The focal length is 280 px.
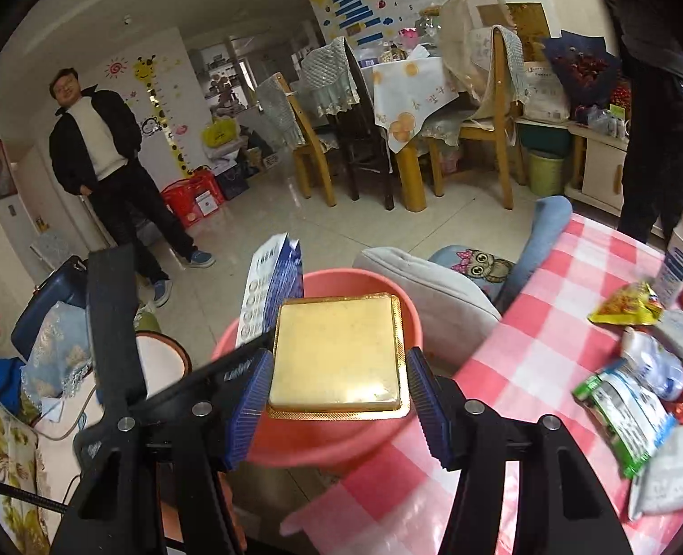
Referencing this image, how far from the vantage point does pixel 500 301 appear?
0.363 meters

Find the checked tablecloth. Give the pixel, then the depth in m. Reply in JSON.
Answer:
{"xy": [533, 346], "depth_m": 0.223}

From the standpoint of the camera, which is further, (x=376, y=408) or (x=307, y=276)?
(x=307, y=276)

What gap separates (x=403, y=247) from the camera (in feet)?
3.944

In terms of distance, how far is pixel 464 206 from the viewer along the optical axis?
4.279 ft

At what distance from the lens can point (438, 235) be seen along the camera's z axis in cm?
119.0

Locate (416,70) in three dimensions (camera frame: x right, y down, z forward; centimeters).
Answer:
(32.9, -91.2, 93.5)

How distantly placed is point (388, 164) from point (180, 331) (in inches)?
53.28

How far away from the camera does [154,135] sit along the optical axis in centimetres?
218.3

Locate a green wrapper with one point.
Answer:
(628, 418)

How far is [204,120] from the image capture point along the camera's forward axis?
2.460m

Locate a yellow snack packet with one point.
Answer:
(628, 306)

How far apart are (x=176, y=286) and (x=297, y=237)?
2.885 ft

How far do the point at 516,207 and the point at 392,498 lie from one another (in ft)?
4.691

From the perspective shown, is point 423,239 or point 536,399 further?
point 423,239

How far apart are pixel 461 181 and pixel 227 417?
1.748 meters

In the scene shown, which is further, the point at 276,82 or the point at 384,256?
the point at 276,82

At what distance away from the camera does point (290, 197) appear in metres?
2.104

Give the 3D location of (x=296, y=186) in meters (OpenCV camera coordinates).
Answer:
(-0.384, -0.783, 2.281)

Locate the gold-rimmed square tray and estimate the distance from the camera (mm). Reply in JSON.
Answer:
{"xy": [337, 353], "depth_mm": 115}

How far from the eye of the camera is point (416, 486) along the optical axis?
16.6cm
